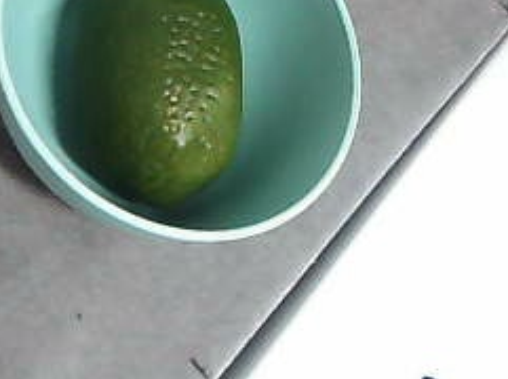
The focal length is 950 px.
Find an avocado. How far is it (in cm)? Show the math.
Pixel: (157, 76)
Edge pixels: (79, 83), (241, 83)
Span in the image = 241 - 79 = 162 px
Physical span ≈ 5.0 cm
Distance from the camera = focal length · physical span / span in the image = 950 · 5.0 / 162 = 29.3 cm
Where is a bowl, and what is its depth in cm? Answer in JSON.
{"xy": [296, 9], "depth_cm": 32.4}
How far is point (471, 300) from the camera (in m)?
0.372
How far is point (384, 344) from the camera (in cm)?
35.1
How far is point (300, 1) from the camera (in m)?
0.322
